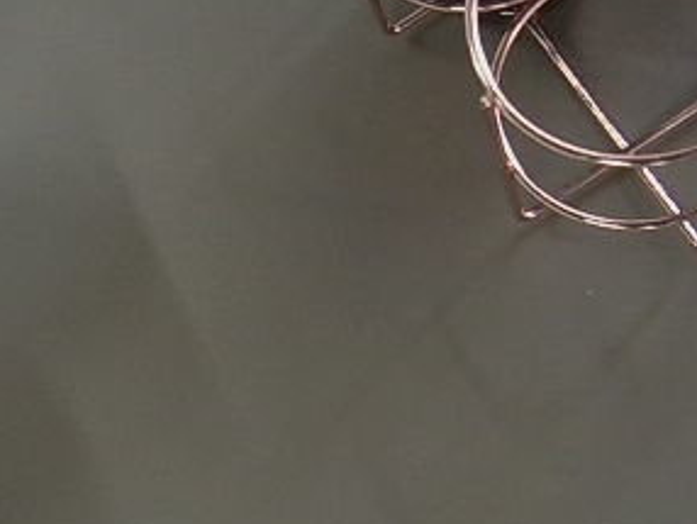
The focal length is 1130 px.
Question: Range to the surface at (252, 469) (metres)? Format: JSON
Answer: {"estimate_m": 0.397}

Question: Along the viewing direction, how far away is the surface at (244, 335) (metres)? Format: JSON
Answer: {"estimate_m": 0.410}

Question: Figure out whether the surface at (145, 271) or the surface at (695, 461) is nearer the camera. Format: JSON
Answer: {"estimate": "surface at (695, 461)"}

